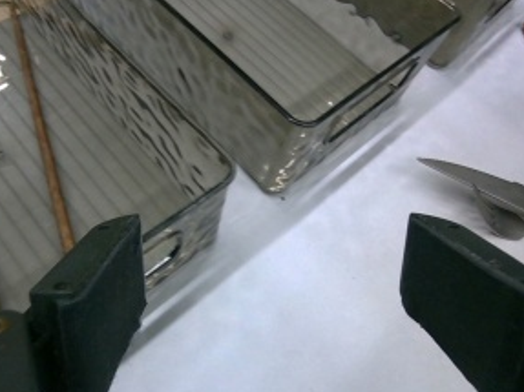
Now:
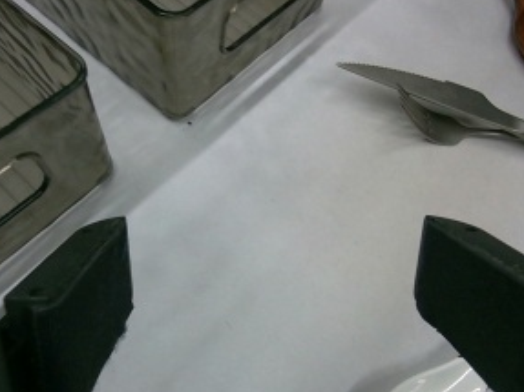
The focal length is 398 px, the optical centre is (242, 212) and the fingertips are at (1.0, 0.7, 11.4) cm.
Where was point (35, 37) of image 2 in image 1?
[187, 130]
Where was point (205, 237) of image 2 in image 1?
[294, 307]
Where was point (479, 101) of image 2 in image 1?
out of view
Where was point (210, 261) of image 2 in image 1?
[298, 329]
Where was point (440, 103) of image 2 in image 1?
[508, 201]
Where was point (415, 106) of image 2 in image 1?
[484, 202]
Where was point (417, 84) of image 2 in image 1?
[487, 183]
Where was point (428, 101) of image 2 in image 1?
[496, 199]
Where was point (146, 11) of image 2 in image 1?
[281, 117]
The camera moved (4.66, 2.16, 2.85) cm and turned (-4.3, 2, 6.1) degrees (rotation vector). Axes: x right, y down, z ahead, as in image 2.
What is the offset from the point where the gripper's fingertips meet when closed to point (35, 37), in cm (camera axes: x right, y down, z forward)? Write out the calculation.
In image 1: (187, 130)
Lens distortion: small
With the camera's turn undone = (187, 130) rotated by (4.3, -2, -6.1) degrees = (161, 105)
Disparity in x = 161 - 35 = 126 px
Pixels from centre = 161 - 242 = -81 px
Depth = (focal length * move right - pixels from centre * move ahead) / disparity = (398 * 4.66 - (-81) * 2.85) / 126 = (1854.68 - (-230.85)) / 126 = 2085.53 / 126 = 16.6 cm
Right of the camera = (x - centre x) * depth / focal length = (35 - 242) * 16.6 / 398 = -8.6 cm
Down from the camera = (y - centre y) * depth / focal length = (37 - 212) * 16.6 / 398 = -7.3 cm
Offset = (right, down, depth) - fingertips = (-8.6, -7.3, 16.6) - (1.0, 0.7, 11.4) = (-9.6, -8.0, 5.2) cm
Between the fingers? no
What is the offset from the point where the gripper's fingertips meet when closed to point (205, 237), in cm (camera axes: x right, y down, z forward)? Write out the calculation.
In image 1: (294, 307)
Lens distortion: small
With the camera's turn undone = (294, 307) rotated by (4.3, -2, -6.1) degrees = (287, 270)
Disparity in x = 287 - 205 = 82 px
Pixels from centre = 287 - 242 = 45 px
Depth = (focal length * move right - pixels from centre * move ahead) / disparity = (398 * 4.66 - 45 * 2.85) / 82 = (1854.68 - 128.25) / 82 = 1726.43 / 82 = 21.1 cm
Right of the camera = (x - centre x) * depth / focal length = (205 - 242) * 21.1 / 398 = -2.0 cm
Down from the camera = (y - centre y) * depth / focal length = (237 - 212) * 21.1 / 398 = 1.3 cm
Offset = (right, down, depth) - fingertips = (-2.0, 1.3, 21.1) - (1.0, 0.7, 11.4) = (-3.0, 0.6, 9.7) cm
Between the fingers? no
